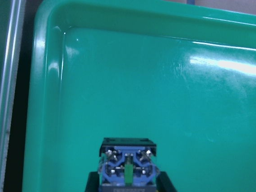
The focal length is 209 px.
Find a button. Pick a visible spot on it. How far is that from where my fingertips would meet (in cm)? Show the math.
Where the fingertips would meet: at (128, 185), depth: about 16.0 cm
Button: at (127, 175), depth: about 13.2 cm
Forward = object depth - fingertip depth = 13.2 - 16.0 = -2.8 cm
Right of the fingertips: about -0.2 cm
Down from the fingertips: about -1.6 cm
Distance = sqrt(forward^2 + right^2 + down^2) = sqrt((-2.8)^2 + (-0.2)^2 + (-1.6)^2) = 3.2 cm
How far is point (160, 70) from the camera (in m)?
0.233
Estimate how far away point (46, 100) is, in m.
0.189
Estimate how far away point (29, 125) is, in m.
0.182
